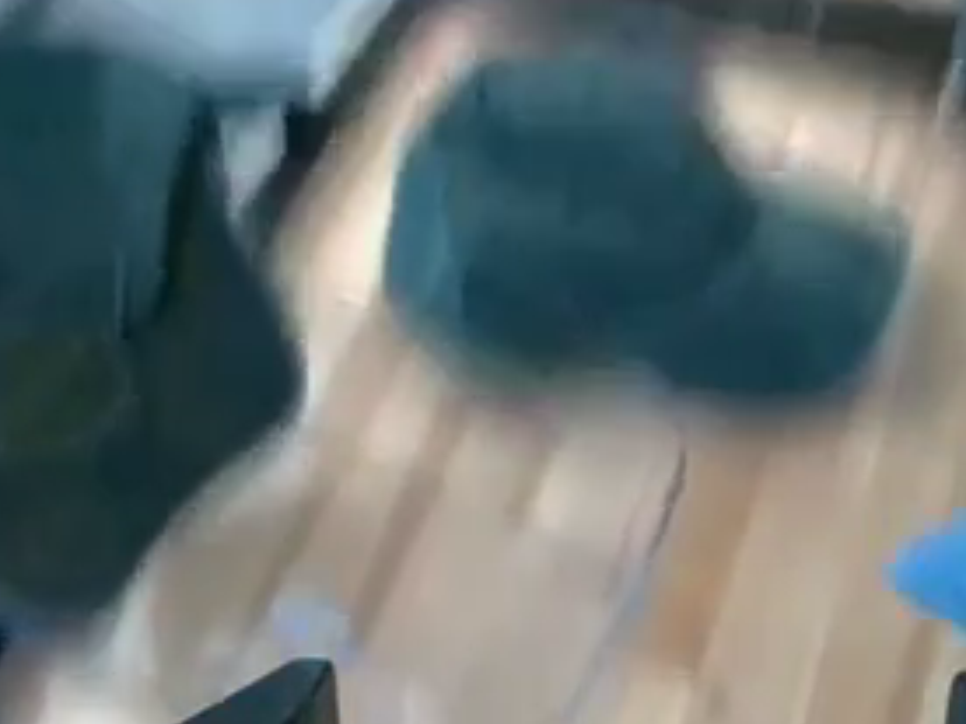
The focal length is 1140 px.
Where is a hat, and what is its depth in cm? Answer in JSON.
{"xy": [596, 253], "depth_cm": 48.6}
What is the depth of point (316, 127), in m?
0.616
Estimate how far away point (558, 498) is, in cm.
50.6
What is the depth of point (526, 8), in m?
0.674
